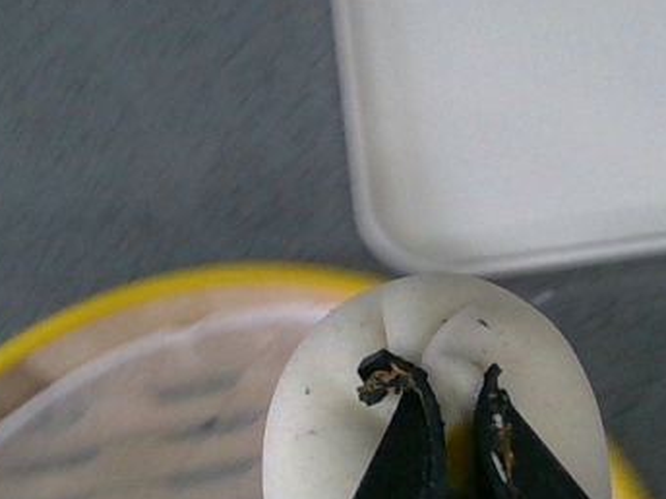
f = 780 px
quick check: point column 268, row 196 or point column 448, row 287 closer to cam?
point column 448, row 287

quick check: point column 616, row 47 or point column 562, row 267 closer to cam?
point column 562, row 267

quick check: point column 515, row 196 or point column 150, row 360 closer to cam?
point column 150, row 360

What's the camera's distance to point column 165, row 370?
~239 millimetres

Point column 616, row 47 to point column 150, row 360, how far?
~236 millimetres

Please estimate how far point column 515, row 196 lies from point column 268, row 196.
~97 millimetres

